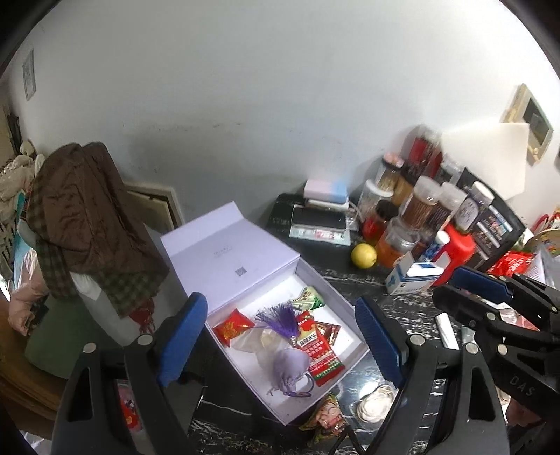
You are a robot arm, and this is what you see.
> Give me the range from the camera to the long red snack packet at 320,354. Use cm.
The camera is 33 centimetres from the long red snack packet at 320,354.
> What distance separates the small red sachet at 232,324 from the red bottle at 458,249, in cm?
It comes to 48 centimetres.
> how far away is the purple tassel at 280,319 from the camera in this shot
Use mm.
Close to 357 millimetres.
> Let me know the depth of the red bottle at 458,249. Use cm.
Looks like 35 centimetres.
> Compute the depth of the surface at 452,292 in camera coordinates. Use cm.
Around 11 centimetres.
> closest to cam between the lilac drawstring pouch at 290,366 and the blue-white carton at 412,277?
The lilac drawstring pouch, by the look of it.
